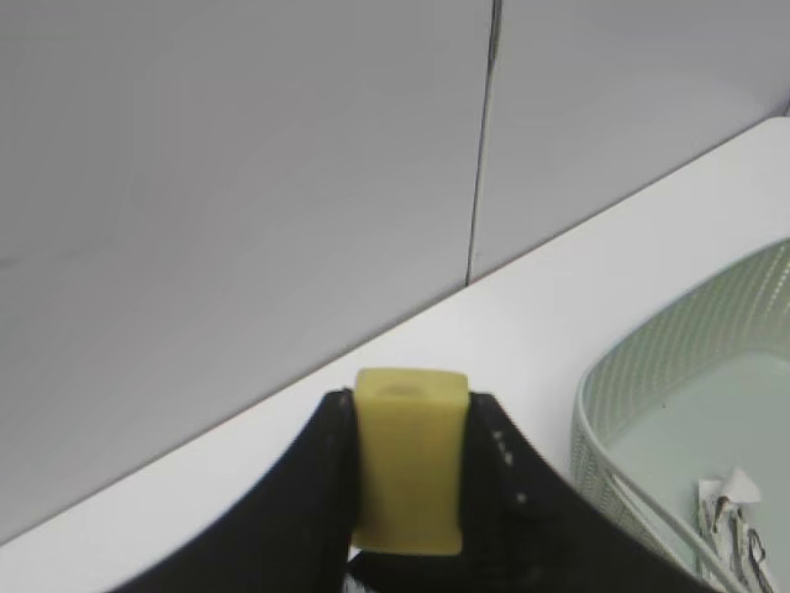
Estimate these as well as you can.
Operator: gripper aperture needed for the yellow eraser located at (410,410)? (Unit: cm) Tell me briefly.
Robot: The yellow eraser located at (410,410) is roughly 1.7cm across.
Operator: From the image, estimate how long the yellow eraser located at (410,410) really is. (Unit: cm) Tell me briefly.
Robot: Lengthwise, the yellow eraser located at (410,410) comes in at around 3.3cm.
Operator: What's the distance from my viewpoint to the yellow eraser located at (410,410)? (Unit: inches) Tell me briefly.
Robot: The distance from the camera to the yellow eraser located at (410,410) is 4.0in.
